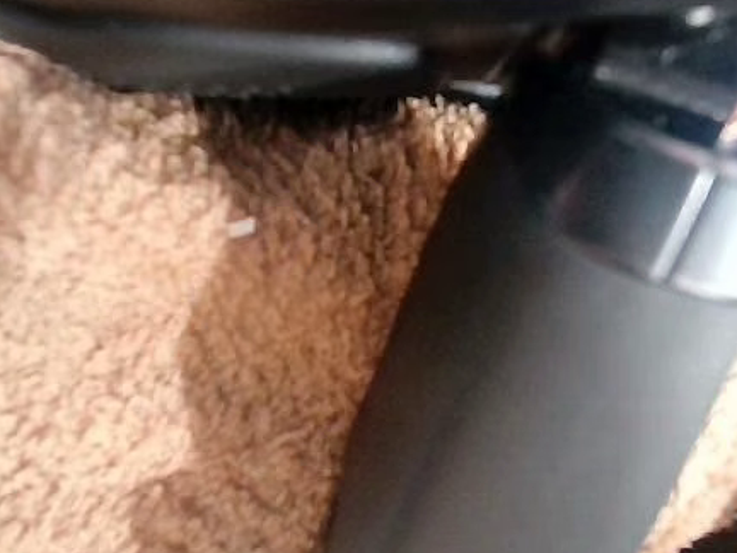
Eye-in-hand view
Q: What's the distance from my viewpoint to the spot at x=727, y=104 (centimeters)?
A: 5.7 centimeters
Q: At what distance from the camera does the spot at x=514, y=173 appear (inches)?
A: 2.5 inches
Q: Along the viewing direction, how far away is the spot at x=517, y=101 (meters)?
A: 0.063 meters
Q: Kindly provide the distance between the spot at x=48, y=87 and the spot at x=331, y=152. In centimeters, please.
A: 4.1 centimeters
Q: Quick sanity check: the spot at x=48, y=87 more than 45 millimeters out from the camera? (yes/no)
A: Yes
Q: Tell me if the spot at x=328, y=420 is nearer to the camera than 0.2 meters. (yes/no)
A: Yes
